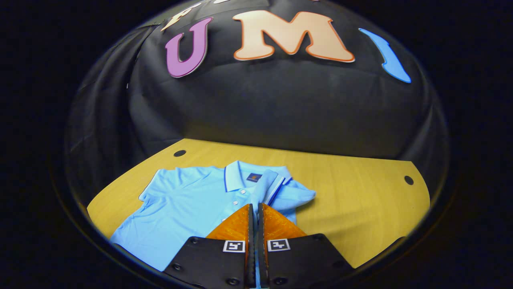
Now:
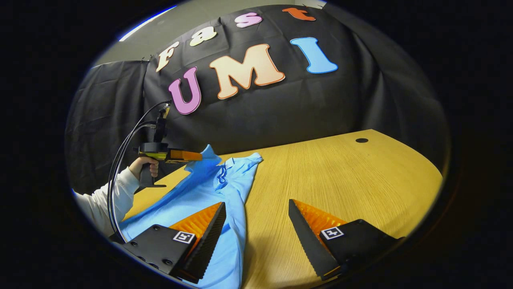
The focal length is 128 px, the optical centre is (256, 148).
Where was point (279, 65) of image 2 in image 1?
[347, 44]
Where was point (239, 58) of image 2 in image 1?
[285, 16]
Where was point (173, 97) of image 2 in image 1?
[167, 55]
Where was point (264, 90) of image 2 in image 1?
[317, 65]
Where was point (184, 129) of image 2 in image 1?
[171, 97]
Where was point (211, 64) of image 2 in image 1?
[235, 16]
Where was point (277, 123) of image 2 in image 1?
[323, 122]
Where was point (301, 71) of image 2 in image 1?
[375, 65]
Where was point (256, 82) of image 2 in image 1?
[309, 49]
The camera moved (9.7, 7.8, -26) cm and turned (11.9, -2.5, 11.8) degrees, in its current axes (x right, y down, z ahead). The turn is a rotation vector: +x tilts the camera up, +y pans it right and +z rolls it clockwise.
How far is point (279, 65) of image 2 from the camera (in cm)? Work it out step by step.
Same point in image 1: (347, 44)
Lens distortion: too large to triangulate
Depth by eye ~ 49.1 cm
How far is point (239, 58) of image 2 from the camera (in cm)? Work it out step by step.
Same point in image 1: (285, 16)
Lens distortion: too large to triangulate
Depth by eye ~ 52.4 cm
